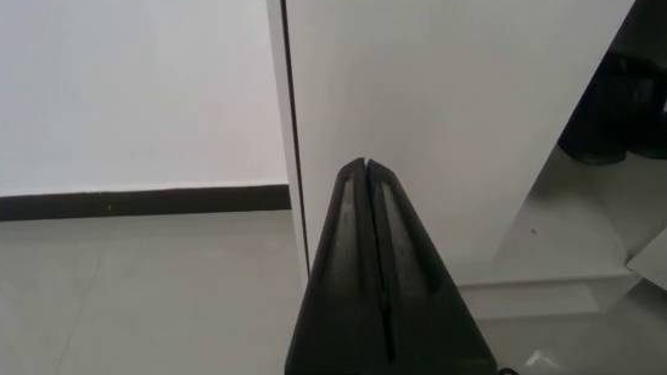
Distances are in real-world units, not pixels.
* **pixel (523,326) distance from pixel (208,57):** 58 cm
* **pixel (108,262) distance from pixel (527,39):** 65 cm
* **pixel (226,37) distance from pixel (523,71):** 35 cm
* **more distant: pixel (523,71) or pixel (523,326):** Pixel (523,326)
* **depth of pixel (226,37):** 47 cm
* **nearest to cam (pixel (208,57)|pixel (108,262)):** Pixel (208,57)
